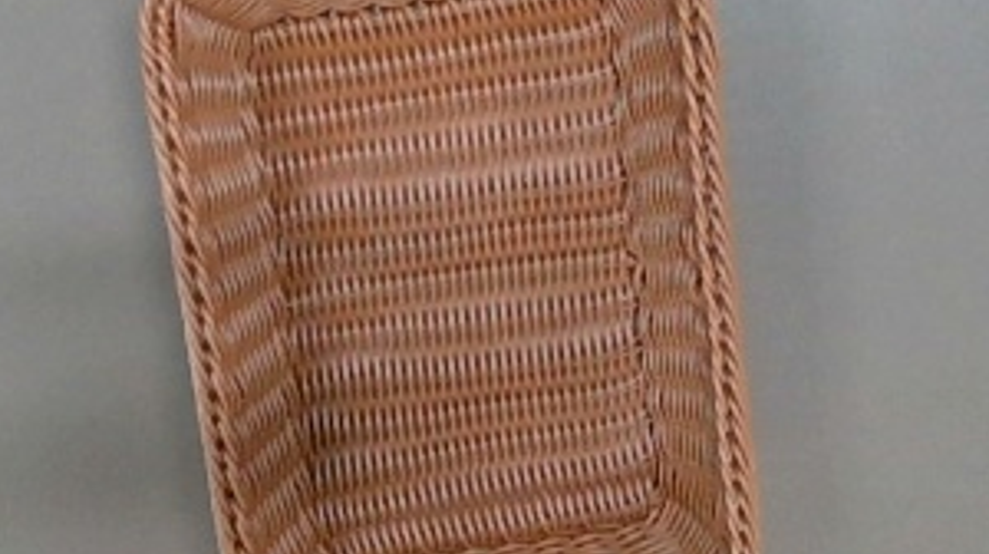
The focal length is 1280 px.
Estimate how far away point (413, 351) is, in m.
0.621
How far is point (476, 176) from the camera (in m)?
0.607
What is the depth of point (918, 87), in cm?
60.0
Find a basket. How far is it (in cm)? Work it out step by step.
Location: (440, 130)
Edge pixels: (186, 329), (731, 256)
Span in the image = √((731 − 186)² + (329 − 256)²) = 550 px
True span ≈ 24.1 cm
Depth = focal length × true span ÷ span in the image = 1280 × 24.1 ÷ 550 = 56.1 cm
